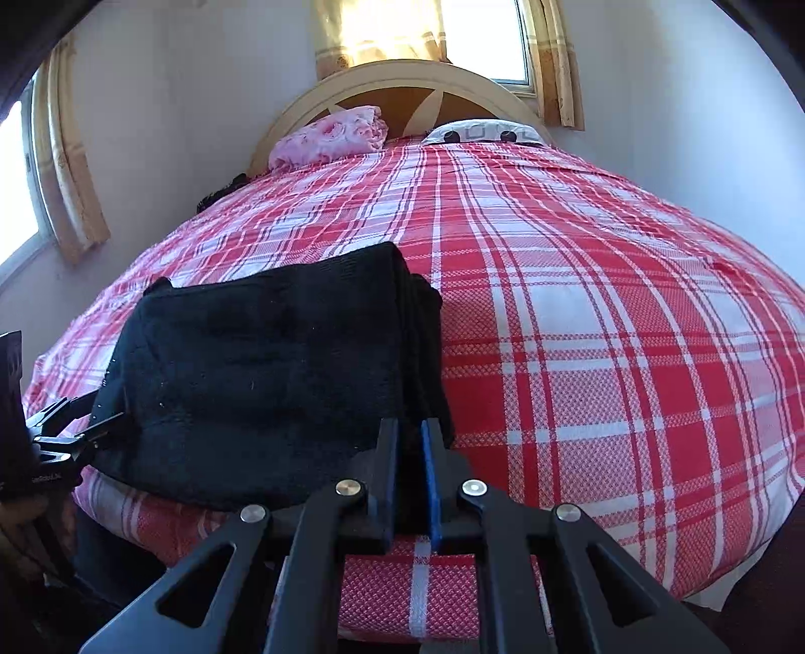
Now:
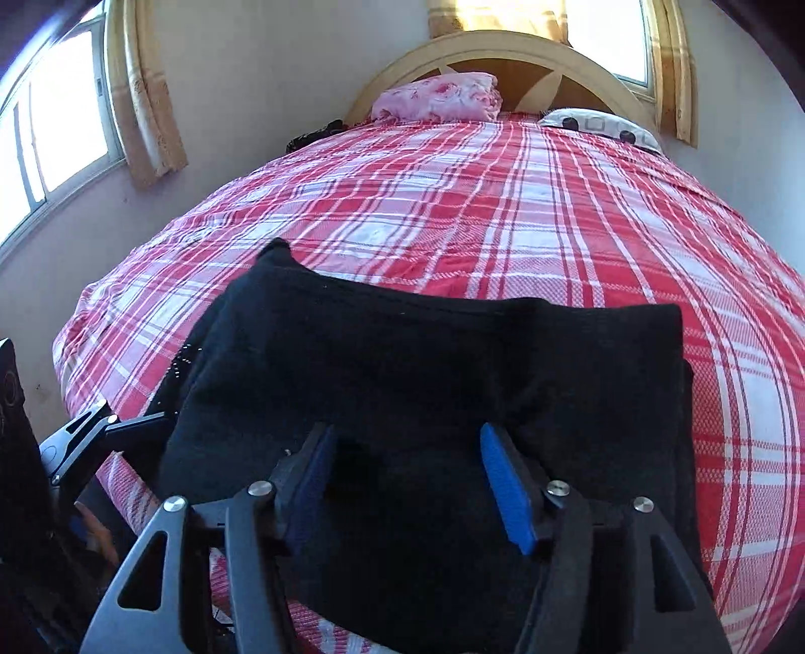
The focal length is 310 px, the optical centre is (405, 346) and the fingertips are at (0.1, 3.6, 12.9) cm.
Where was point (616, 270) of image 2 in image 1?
[415, 246]
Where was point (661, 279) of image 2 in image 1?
[460, 243]
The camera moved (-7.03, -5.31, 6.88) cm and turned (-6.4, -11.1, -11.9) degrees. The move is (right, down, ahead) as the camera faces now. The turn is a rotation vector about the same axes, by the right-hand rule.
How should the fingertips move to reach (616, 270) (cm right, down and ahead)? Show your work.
Match in image 1: (415, 246)
Lens distortion: too large to triangulate
Depth ≈ 17.6 cm
Right of the camera ≈ 14.8 cm
Down from the camera ≈ -5.3 cm
Offset = (right, down, depth) − fingertips = (14.8, -5.3, 17.6) − (0.1, 3.6, 12.9) = (14.7, -8.9, 4.7) cm
Between the fingers? no
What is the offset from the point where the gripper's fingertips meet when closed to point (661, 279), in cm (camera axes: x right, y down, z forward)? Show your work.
Match in image 1: (460, 243)
Lens distortion: too large to triangulate
Depth ≈ 16.2 cm
Right of the camera ≈ 18.4 cm
Down from the camera ≈ -4.8 cm
Offset = (right, down, depth) − fingertips = (18.4, -4.8, 16.2) − (0.1, 3.6, 12.9) = (18.3, -8.4, 3.3) cm
Between the fingers? no
